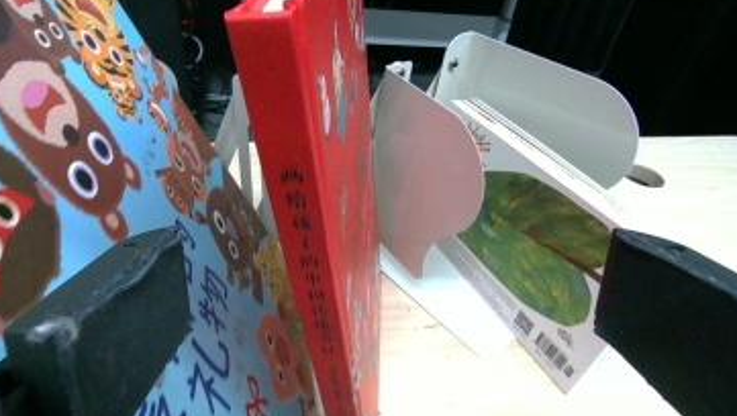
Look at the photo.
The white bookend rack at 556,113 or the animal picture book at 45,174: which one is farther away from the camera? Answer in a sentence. Given the white bookend rack at 556,113 and the animal picture book at 45,174, the farther one from the lens is the white bookend rack.
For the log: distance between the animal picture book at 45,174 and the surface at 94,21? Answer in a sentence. Between the animal picture book at 45,174 and the surface at 94,21, the distance is 0.084m.
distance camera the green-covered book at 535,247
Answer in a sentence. The distance from the camera to the green-covered book at 535,247 is 0.284m.
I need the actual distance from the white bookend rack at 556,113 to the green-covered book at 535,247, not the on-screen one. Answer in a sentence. Between the white bookend rack at 556,113 and the green-covered book at 535,247, the distance is 0.091m.
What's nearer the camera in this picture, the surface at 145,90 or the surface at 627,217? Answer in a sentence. Of the surface at 145,90 and the surface at 627,217, the one in front from the camera's view is the surface at 145,90.
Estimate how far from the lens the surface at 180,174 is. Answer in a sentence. The camera is separated from the surface at 180,174 by 0.190m.
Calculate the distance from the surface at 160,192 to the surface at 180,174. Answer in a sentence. In the real scene, the surface at 160,192 and the surface at 180,174 are separated by 0.025m, point to point.
